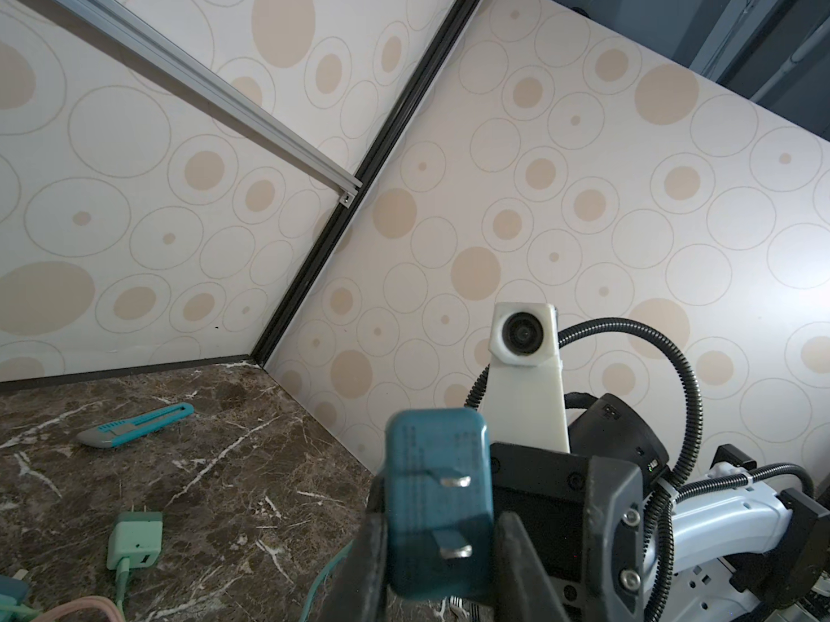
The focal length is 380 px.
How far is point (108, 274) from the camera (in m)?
0.528
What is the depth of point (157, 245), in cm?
56.2
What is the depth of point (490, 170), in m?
0.779
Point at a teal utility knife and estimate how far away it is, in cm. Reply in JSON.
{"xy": [121, 432], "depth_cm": 48.2}
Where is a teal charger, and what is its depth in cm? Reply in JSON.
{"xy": [440, 514], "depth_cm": 9.4}
